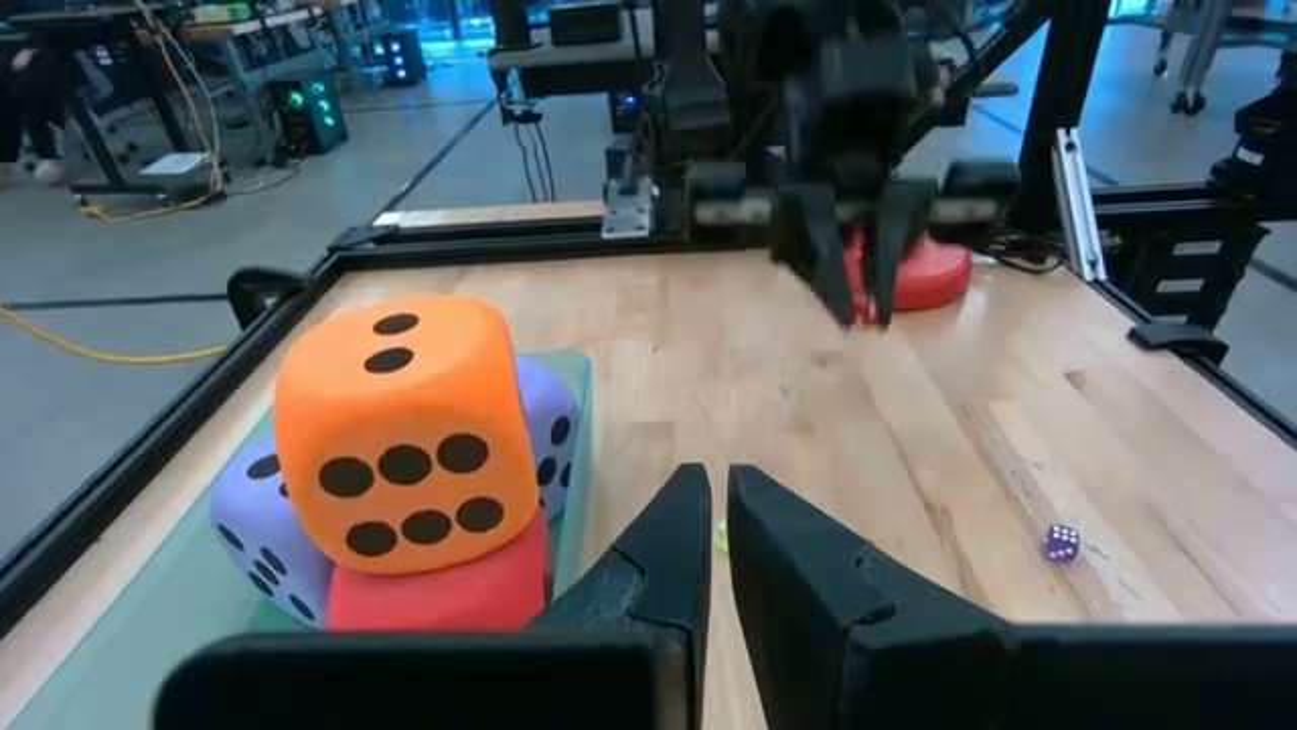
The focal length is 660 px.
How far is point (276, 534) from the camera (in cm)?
28.1
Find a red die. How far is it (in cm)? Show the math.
Position in the image: (424, 597)
Opposite edges: (328, 624), (548, 562)
Size in pixels = √((548 - 328)² + (624 - 562)²) = 229 px
Actual size ≈ 8.1 cm
Distance = focal length · actual size / size in pixels = 660 · 8.1 / 229 = 23.3 cm
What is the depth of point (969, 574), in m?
0.331
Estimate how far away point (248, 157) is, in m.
4.179
